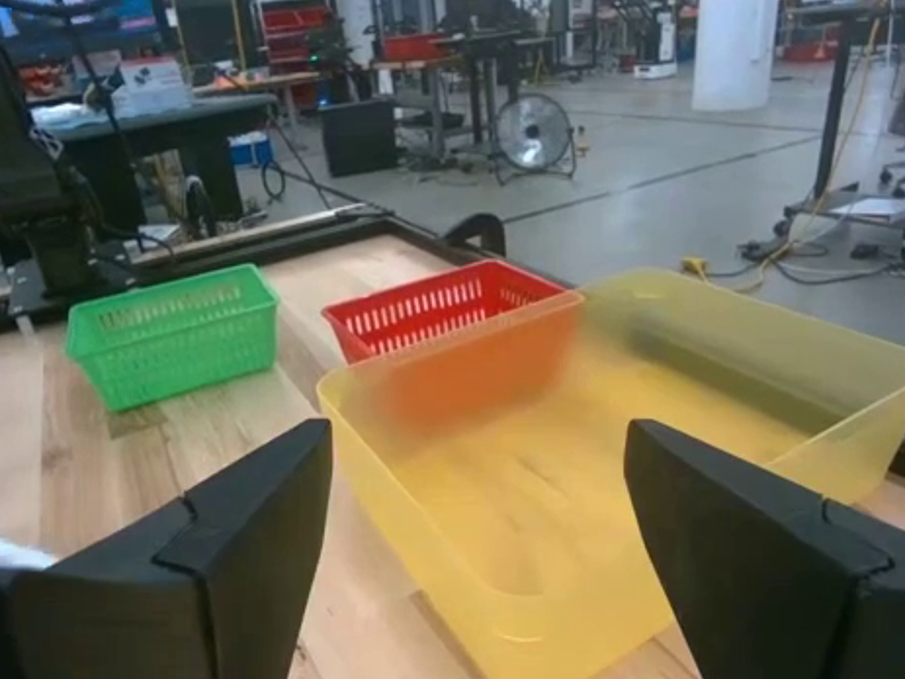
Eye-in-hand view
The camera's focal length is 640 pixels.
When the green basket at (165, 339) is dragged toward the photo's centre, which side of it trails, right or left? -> left
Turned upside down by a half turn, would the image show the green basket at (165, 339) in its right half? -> yes
